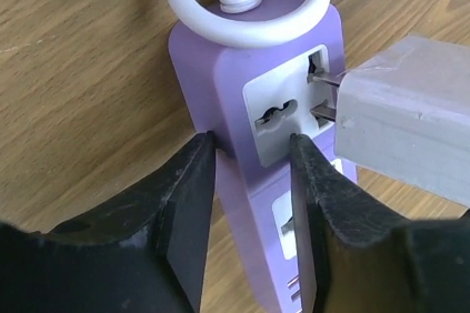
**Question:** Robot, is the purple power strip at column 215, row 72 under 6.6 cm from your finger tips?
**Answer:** yes

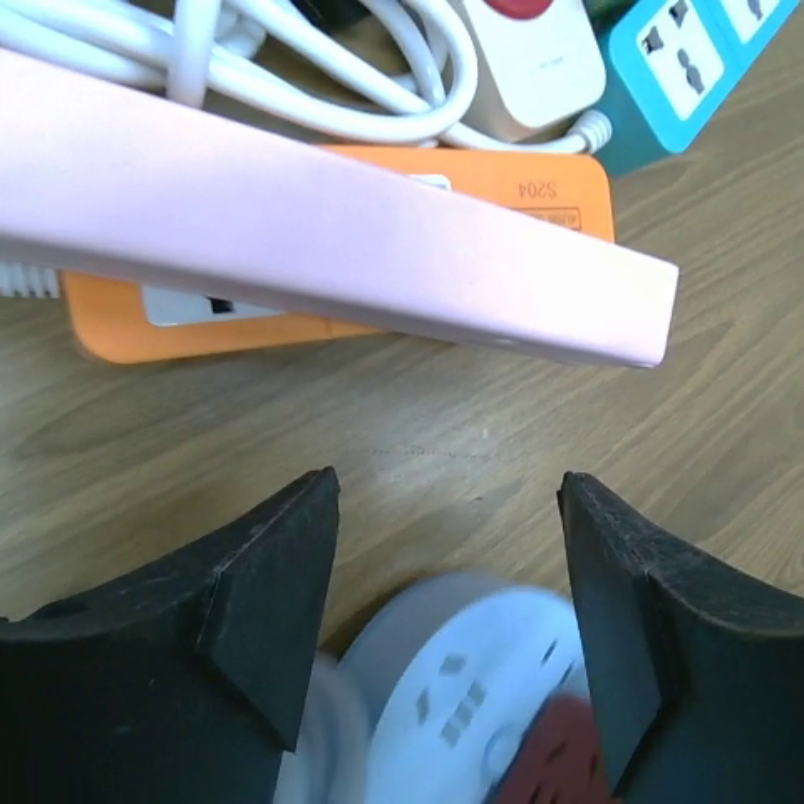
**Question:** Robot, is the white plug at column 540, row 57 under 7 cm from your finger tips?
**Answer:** no

